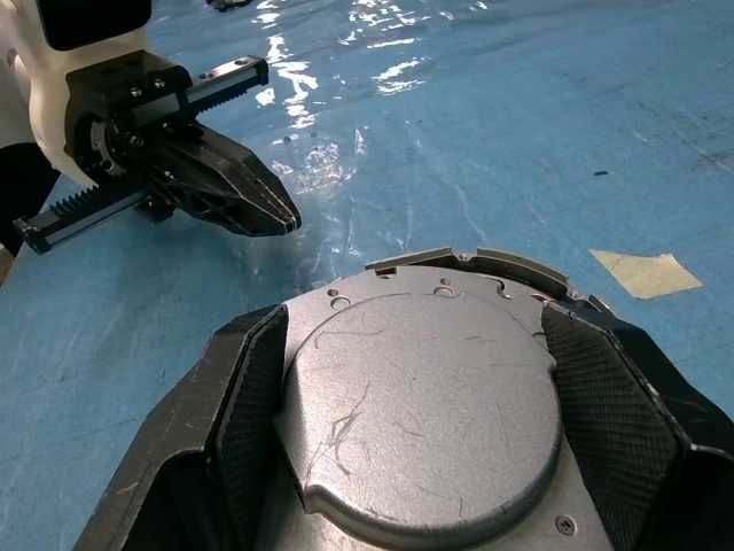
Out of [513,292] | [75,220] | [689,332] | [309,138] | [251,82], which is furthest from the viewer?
[309,138]

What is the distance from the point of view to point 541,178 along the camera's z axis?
0.226 meters

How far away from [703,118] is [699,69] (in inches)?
2.48

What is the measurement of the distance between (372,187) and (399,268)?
5.12 inches

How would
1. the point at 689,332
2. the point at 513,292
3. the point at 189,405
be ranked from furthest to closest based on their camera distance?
the point at 689,332 > the point at 513,292 > the point at 189,405

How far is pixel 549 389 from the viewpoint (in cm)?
8.5

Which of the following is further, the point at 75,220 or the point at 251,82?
the point at 251,82

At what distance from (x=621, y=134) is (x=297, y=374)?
23.4 centimetres

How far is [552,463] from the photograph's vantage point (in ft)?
0.248

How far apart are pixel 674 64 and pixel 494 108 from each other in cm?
12.0

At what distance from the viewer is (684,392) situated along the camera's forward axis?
0.065 m

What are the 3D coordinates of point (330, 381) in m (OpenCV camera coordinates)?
(-0.006, 0.020, 0.089)

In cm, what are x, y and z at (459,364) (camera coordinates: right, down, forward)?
(2.0, 1.7, 9.0)

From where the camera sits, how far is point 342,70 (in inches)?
14.47

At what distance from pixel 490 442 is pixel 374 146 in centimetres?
22.5

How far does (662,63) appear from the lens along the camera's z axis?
28.9 cm

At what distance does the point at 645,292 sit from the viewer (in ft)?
0.538

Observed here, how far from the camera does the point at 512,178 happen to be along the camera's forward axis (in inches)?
9.02

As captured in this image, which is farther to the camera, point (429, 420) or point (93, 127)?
point (93, 127)

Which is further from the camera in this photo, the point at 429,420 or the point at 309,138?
the point at 309,138

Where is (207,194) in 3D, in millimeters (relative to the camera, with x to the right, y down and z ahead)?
(-57, -31, 167)

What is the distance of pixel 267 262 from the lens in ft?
0.711

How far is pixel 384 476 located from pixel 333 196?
18.7 cm
